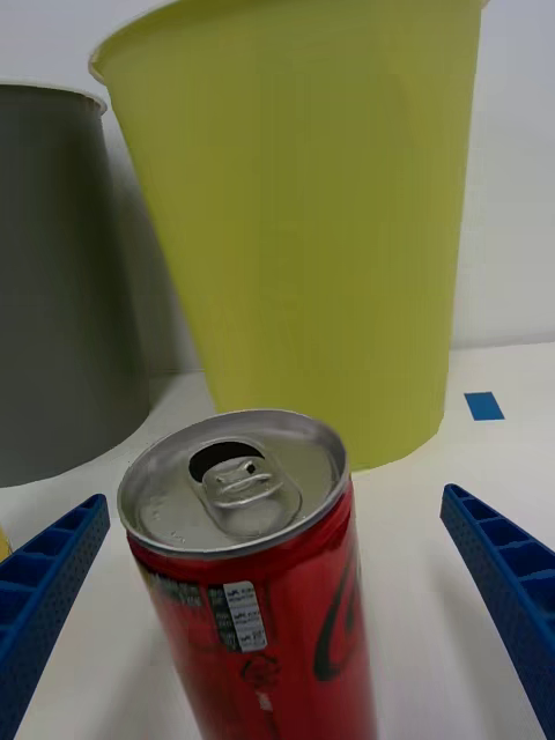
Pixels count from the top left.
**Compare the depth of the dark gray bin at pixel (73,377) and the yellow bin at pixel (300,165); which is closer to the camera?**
the yellow bin

